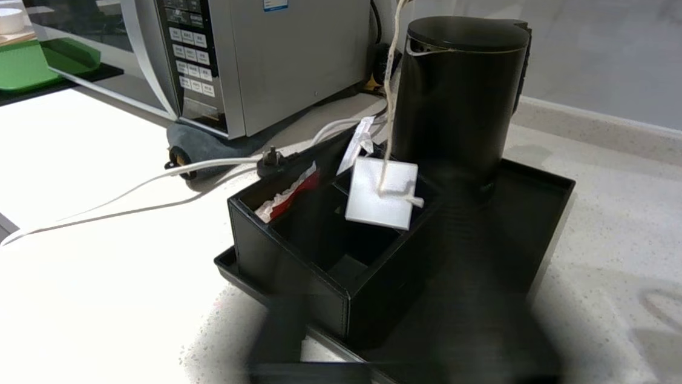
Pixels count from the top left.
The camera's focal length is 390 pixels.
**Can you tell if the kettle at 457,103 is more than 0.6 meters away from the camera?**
no

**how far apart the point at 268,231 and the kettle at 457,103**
0.216 meters

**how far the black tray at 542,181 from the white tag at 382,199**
0.264 meters

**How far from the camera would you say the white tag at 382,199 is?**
0.317 meters

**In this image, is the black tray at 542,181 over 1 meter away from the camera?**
no

